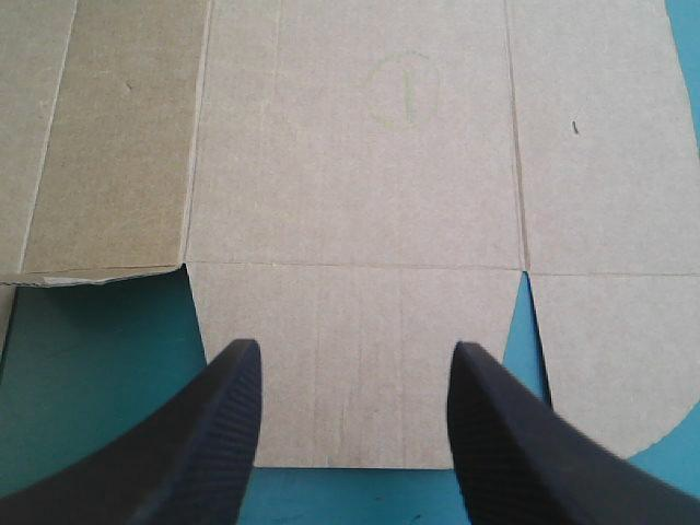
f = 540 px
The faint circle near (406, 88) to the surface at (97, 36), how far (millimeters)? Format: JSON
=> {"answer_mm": 199}
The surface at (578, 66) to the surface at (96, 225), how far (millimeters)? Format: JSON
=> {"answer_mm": 296}
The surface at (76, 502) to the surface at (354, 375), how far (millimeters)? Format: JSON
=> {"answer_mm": 217}
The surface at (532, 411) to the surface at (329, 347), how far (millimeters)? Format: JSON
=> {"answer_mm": 194}
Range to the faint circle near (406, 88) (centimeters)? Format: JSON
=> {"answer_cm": 32.7}
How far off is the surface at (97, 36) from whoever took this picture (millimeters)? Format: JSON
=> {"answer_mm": 347}
